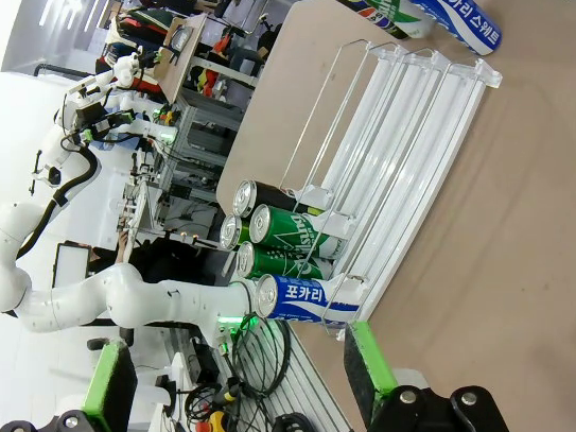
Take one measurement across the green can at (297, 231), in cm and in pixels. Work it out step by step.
Actual size ≈ 5.2 cm
Opposite edges: (292, 252), (302, 214)
Size in the image = √((302 - 292)² + (252 - 214)²) = 39 px
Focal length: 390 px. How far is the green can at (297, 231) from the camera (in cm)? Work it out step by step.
Distance = focal length × actual size / size in the image = 390 × 5.2 / 39 = 52.0 cm
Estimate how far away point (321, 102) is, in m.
0.69
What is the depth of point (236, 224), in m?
0.55
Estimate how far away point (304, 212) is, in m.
0.57
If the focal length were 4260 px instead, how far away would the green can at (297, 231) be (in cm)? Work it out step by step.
Distance = focal length × actual size / size in the image = 4260 × 5.2 / 39 = 568.0 cm
